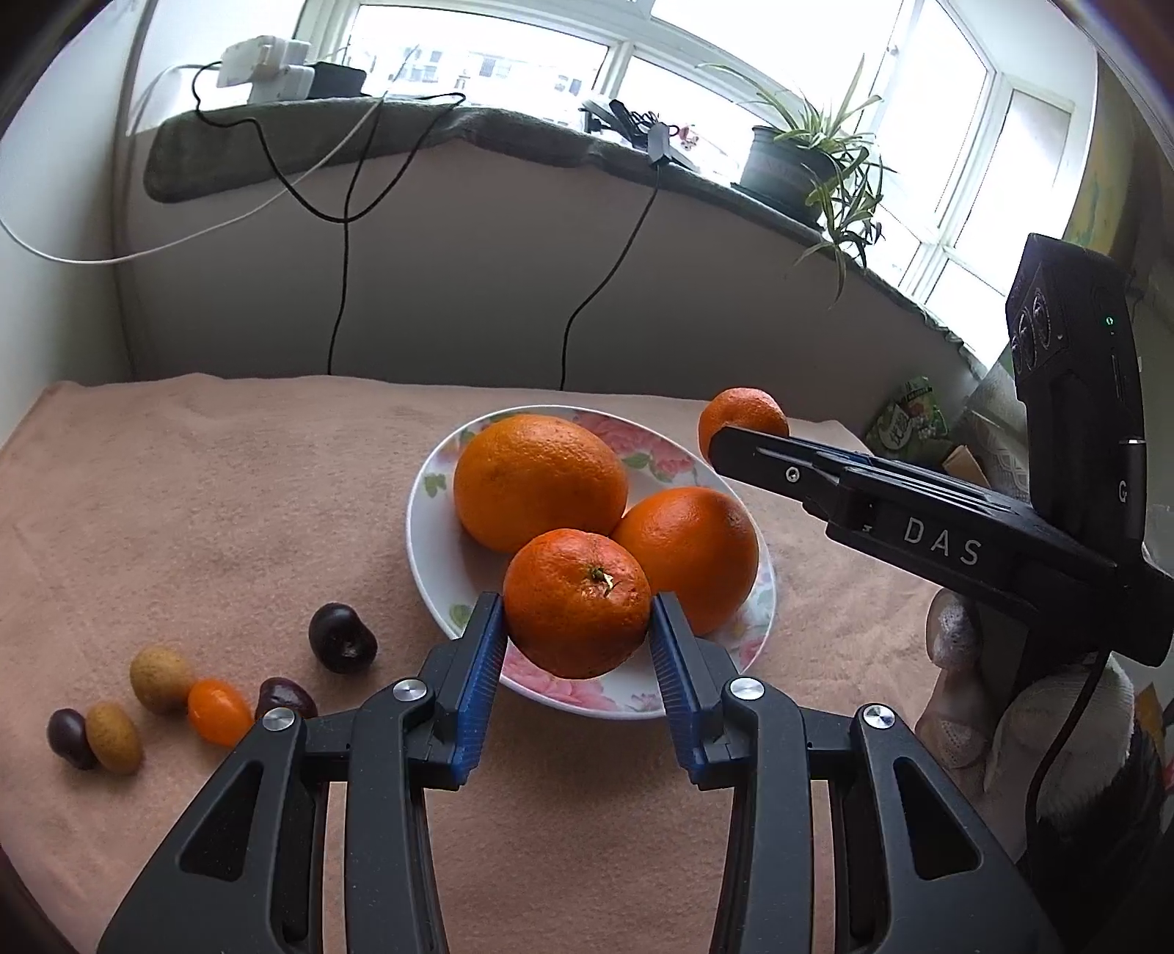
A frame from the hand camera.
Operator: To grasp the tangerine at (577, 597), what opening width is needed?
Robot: 1.4 in
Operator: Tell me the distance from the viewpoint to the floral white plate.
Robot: 6.9 in
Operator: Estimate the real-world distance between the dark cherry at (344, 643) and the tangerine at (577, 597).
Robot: 3.8 in
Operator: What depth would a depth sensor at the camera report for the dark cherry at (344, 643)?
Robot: 5.5 in
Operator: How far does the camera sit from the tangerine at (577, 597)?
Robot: 4.0 in
